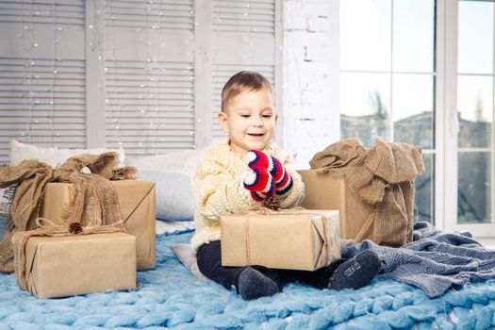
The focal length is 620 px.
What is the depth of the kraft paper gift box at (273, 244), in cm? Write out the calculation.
Endpoints: (220, 239), (340, 239)
Actual size ≈ 27.7 cm
Apparent size = 340 - 220 = 120 px
Depth = focal length · actual size / apparent size = 620 · 27.7 / 120 = 143.1 cm
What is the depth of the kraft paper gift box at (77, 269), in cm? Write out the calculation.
Endpoints: (25, 269), (137, 263)
Actual size ≈ 25.0 cm
Apparent size = √((137 - 25)² + (269 - 263)²) = 112 px
Depth = focal length · actual size / apparent size = 620 · 25.0 / 112 = 138.4 cm
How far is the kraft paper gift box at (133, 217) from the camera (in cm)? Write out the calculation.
Endpoints: (41, 215), (155, 215)
Actual size ≈ 31.8 cm
Apparent size = 155 - 41 = 114 px
Depth = focal length · actual size / apparent size = 620 · 31.8 / 114 = 172.9 cm
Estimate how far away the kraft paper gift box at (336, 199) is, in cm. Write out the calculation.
Endpoints: (297, 171), (373, 231)
Actual size ≈ 30.5 cm
Apparent size = √((373 - 297)² + (231 - 171)²) = 97 px
Depth = focal length · actual size / apparent size = 620 · 30.5 / 97 = 194.9 cm
